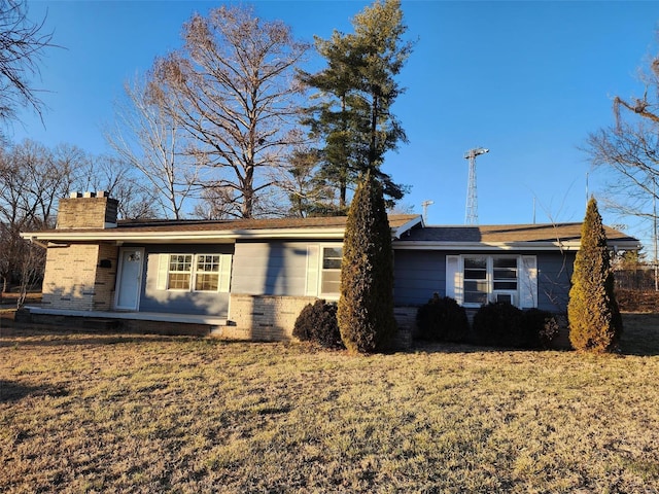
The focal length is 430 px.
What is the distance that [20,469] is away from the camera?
11.1 ft

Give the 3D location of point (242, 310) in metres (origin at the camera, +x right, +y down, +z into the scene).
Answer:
(-2.21, 1.61, 10.81)

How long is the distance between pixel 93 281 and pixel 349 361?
353 inches

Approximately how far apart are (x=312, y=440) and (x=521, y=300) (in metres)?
7.85

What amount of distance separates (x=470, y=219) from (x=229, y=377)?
85.9ft

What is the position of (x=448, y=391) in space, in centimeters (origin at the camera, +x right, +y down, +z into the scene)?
(160, 194, 572)

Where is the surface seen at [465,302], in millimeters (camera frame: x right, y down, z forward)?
(3379, 1364, 10547)

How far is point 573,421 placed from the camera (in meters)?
4.58

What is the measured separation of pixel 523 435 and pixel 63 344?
30.8 feet

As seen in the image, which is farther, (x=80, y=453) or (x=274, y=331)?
(x=274, y=331)

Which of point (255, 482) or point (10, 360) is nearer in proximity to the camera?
point (255, 482)

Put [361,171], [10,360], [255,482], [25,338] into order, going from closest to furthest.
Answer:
[255,482]
[10,360]
[25,338]
[361,171]

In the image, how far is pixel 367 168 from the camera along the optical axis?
65.9 feet

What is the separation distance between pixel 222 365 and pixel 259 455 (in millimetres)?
3951

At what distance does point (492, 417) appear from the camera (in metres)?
4.69

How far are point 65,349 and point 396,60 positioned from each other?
59.3ft

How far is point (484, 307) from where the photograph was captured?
9703mm

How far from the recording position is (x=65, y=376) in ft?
21.2

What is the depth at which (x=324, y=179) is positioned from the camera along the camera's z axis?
2039 cm

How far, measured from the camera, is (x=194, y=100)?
20859mm

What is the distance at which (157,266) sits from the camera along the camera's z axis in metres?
13.1

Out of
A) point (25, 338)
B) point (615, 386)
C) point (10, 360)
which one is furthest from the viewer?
point (25, 338)
